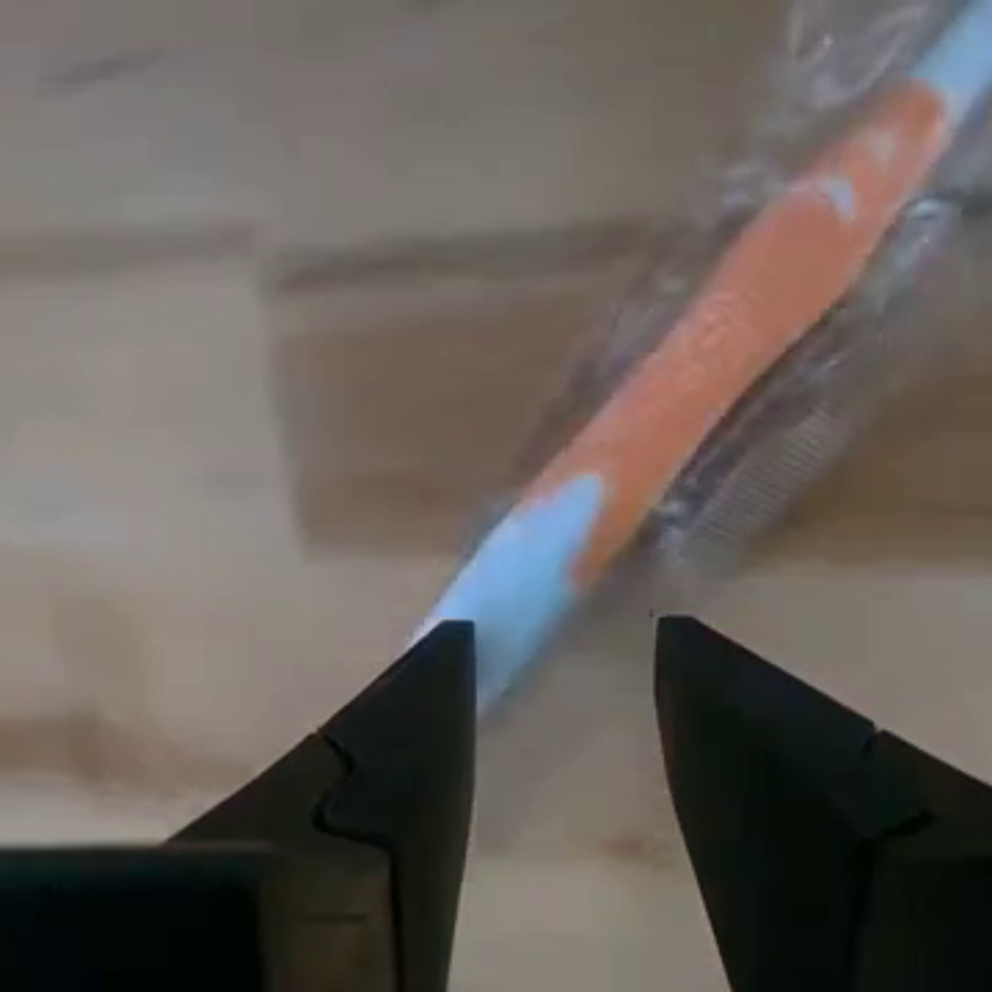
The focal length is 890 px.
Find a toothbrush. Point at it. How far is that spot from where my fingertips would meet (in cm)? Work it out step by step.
Where the fingertips would meet: at (579, 648), depth ≈ 10.9 cm
Toothbrush: at (792, 263), depth ≈ 9.5 cm
Ahead = object depth − fingertip depth = 9.5 − 10.9 = -1.4 cm
Right of the fingertips ≈ 2.1 cm
Down from the fingertips ≈ -4.3 cm
Distance = √(ahead² + right² + down²) = √((-1.4)² + 2.1² + (-4.3)²) = 5.0 cm
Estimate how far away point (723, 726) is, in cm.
8.1
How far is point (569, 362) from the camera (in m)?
0.107
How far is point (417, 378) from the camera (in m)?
0.112
